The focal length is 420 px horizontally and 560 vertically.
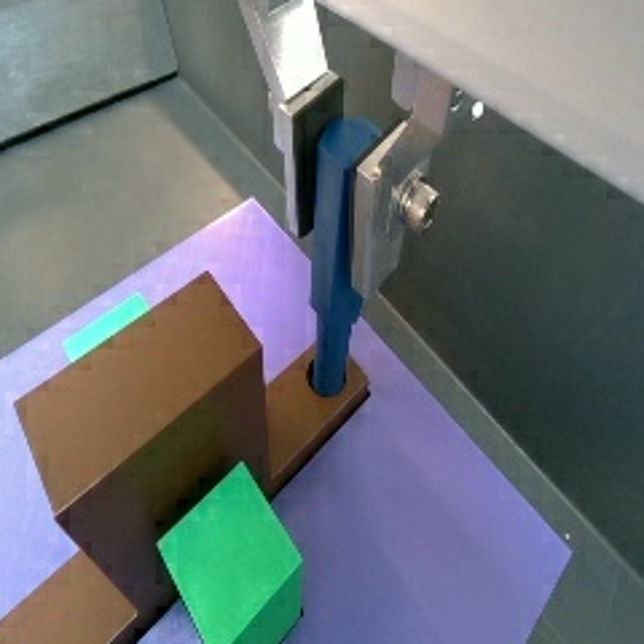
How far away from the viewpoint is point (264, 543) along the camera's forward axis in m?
0.120

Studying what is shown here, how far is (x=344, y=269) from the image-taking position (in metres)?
0.154

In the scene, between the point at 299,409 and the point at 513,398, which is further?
the point at 513,398

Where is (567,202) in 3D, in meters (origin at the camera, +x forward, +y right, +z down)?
(0.216, 0.127, -0.046)

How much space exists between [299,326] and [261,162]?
194 millimetres

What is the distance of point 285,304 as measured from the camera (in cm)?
23.6

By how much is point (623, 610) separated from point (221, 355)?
23.9 centimetres

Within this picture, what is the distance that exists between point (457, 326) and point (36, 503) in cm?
24.1

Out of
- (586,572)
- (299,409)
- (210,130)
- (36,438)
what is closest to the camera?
(36,438)

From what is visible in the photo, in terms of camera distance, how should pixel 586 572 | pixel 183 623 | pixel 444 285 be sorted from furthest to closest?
pixel 444 285 → pixel 586 572 → pixel 183 623

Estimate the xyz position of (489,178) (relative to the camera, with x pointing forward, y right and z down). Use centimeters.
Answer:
(24.3, 9.7, -6.2)

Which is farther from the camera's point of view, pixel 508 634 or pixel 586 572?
pixel 586 572

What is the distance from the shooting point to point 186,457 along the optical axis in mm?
123

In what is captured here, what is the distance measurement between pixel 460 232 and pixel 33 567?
0.827 feet

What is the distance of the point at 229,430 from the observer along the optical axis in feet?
0.436

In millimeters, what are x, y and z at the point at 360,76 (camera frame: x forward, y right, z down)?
(286, 27, -126)

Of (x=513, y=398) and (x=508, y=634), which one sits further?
(x=513, y=398)

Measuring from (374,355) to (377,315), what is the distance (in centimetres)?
8.5

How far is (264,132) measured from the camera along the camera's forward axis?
1.219ft

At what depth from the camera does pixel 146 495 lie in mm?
117

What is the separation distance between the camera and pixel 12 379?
0.663ft

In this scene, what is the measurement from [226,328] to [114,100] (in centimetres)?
38.5

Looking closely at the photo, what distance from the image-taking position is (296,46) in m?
0.126
